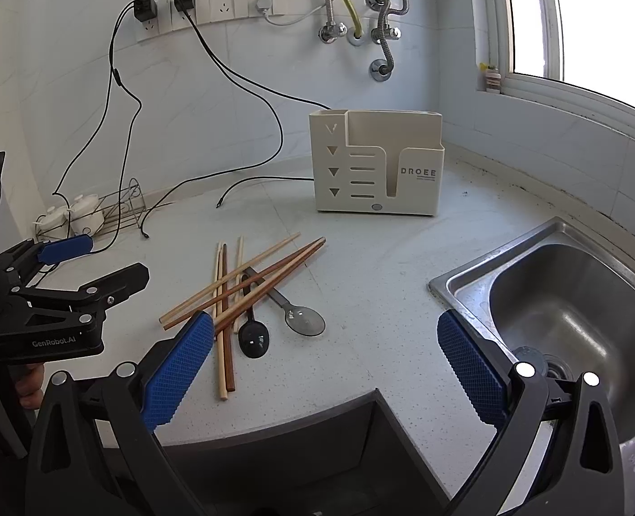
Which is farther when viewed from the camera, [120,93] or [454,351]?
[120,93]

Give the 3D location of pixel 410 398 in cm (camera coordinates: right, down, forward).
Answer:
(7.8, 12.1, 20.5)

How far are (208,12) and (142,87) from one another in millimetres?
219

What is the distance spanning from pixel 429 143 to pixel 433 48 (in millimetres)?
487

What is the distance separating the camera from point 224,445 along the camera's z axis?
19.1 centimetres

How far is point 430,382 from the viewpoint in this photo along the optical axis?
214 millimetres

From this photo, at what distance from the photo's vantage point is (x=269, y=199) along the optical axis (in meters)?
0.548

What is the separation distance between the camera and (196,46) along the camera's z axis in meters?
0.425

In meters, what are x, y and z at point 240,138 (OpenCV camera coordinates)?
(-0.181, -0.277, 0.587)

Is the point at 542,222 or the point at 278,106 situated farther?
the point at 278,106

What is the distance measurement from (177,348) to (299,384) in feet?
0.557

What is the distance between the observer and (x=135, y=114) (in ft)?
1.503

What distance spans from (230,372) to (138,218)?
1.602 ft

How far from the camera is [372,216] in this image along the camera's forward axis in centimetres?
45.5

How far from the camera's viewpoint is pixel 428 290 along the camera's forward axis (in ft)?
1.002

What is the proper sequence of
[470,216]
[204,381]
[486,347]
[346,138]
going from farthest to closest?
[470,216], [346,138], [204,381], [486,347]

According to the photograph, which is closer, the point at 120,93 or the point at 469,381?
the point at 469,381

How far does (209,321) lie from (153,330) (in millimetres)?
242

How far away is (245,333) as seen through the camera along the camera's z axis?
0.267 m

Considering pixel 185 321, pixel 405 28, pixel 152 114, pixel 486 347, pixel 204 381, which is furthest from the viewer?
pixel 405 28

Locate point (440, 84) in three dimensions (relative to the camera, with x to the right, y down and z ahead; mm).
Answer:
(372, -519, 656)

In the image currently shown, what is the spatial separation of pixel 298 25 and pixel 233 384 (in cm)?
68.7

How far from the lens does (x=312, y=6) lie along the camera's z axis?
1.454 feet
